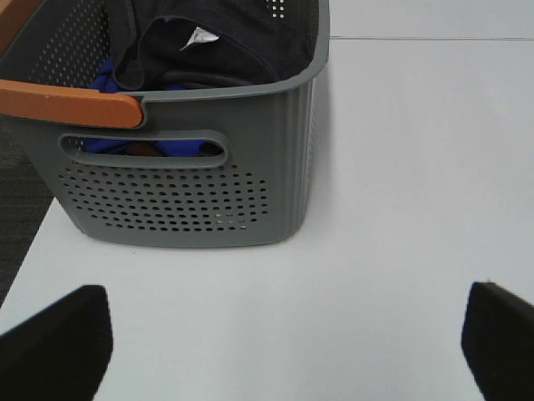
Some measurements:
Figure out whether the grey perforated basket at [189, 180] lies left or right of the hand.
left
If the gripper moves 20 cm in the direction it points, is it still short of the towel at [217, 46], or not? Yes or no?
yes
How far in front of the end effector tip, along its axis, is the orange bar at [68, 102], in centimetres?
19.2 cm
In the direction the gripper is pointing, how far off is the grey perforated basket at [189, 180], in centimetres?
23.4 cm
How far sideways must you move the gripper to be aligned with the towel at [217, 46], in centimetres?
left by 6.7 cm
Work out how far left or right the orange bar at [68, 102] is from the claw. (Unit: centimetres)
left by 13.8 cm
